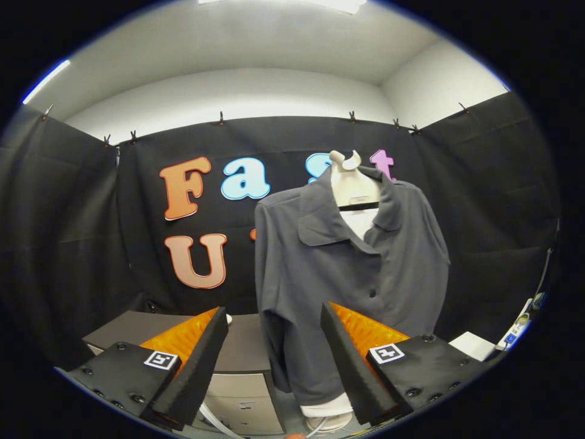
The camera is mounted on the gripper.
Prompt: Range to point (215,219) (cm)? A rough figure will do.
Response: 98 centimetres

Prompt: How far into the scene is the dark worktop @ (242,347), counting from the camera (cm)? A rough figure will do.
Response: 38 centimetres

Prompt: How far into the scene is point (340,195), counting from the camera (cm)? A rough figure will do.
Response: 43 centimetres

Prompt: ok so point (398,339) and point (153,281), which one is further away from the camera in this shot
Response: Point (153,281)

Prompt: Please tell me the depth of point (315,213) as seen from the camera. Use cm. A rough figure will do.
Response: 40 centimetres

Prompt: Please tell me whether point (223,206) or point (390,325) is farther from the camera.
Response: Point (223,206)

